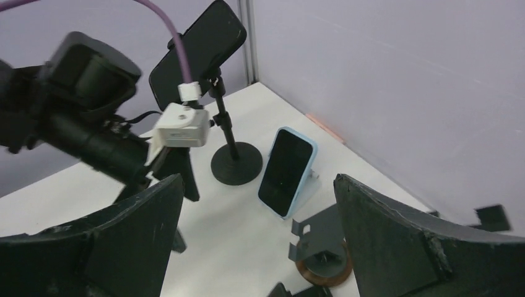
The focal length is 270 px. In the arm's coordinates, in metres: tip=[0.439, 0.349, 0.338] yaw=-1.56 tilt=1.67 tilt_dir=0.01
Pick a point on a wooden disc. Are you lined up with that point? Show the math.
Wooden disc: pixel (327, 281)
Where the gripper would land if it went straight down: below the image
Error right in the image ≈ 0.090 m
Error up in the image ≈ 0.046 m
Image right, in the arm's axes = (cos(yaw), sin(yaw)) = (cos(-1.56), sin(-1.56)) = (0.011, -1.000)
Image up, in the arm's axes = (-sin(yaw), cos(yaw)) = (1.000, 0.011)
Move = error right · image right + error up · image up = 0.090 · (0.011, -1.000) + 0.046 · (1.000, 0.011) = (0.047, -0.089) m
Target = tip + move = (0.439, 0.349) + (0.047, -0.089) = (0.486, 0.260) m
Length of the move = √(0.047² + (-0.089)²) = 0.101 m
Lined up (within 0.02 m)? 0.101 ≥ 0.02, so no
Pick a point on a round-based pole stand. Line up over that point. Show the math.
Round-based pole stand: pixel (238, 158)
Where the gripper would land if it went straight down: below the image
Error right in the image ≈ -0.058 m
Error up in the image ≈ 0.292 m
Image right, in the arm's axes = (cos(yaw), sin(yaw)) = (cos(-1.56), sin(-1.56)) = (0.011, -1.000)
Image up, in the arm's axes = (-sin(yaw), cos(yaw)) = (1.000, 0.011)
Move = error right · image right + error up · image up = -0.058 · (0.011, -1.000) + 0.292 · (1.000, 0.011) = (0.291, 0.061) m
Target = tip + move = (0.439, 0.349) + (0.291, 0.061) = (0.730, 0.410) m
Length of the move = √(0.291² + 0.061²) = 0.297 m
Lined up before moving (within 0.02 m)? 0.297 ≥ 0.02, so no
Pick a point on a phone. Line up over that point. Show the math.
Phone: pixel (294, 148)
Where the gripper would land if it went straight down: below the image
Error right in the image ≈ 0.047 m
Error up in the image ≈ 0.207 m
Image right, in the arm's axes = (cos(yaw), sin(yaw)) = (cos(-1.56), sin(-1.56)) = (0.011, -1.000)
Image up, in the arm's axes = (-sin(yaw), cos(yaw)) = (1.000, 0.011)
Move = error right · image right + error up · image up = 0.047 · (0.011, -1.000) + 0.207 · (1.000, 0.011) = (0.208, -0.045) m
Target = tip + move = (0.439, 0.349) + (0.208, -0.045) = (0.647, 0.304) m
Length of the move = √(0.208² + (-0.045)²) = 0.213 m
Lined up before moving (within 0.02 m)? 0.213 ≥ 0.02, so no
